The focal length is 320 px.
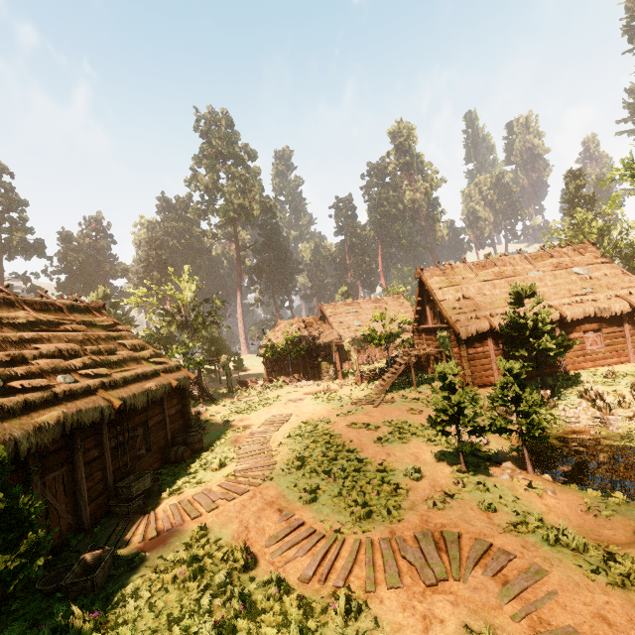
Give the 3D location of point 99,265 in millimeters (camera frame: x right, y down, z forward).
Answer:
(-41263, -9869, 60156)

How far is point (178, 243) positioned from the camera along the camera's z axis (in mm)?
69875

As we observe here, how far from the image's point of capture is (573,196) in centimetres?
4816

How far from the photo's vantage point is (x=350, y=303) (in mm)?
42000

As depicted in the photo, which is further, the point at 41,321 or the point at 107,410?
the point at 41,321

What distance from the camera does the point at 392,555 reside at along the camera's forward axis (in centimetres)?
712

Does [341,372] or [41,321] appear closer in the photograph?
[41,321]

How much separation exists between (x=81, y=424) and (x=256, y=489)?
18.2 ft

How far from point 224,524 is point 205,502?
153 centimetres

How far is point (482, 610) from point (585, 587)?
2066 millimetres

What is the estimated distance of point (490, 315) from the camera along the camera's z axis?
1909 cm

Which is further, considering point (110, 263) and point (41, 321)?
point (110, 263)

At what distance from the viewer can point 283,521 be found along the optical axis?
28.9 ft

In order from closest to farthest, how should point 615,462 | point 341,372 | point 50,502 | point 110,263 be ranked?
1. point 50,502
2. point 615,462
3. point 341,372
4. point 110,263

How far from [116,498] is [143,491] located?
770 mm

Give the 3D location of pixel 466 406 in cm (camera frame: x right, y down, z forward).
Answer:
(472, 281, 1004)

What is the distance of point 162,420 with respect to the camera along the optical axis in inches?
555

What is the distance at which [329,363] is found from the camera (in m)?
29.1

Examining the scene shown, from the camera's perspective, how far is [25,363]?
9.50 m

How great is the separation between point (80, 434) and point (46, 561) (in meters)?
3.06

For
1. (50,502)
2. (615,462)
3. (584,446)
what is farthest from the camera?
(584,446)

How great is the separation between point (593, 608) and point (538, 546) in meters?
1.58

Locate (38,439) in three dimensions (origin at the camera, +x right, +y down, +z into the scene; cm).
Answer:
(-678, 295, 770)
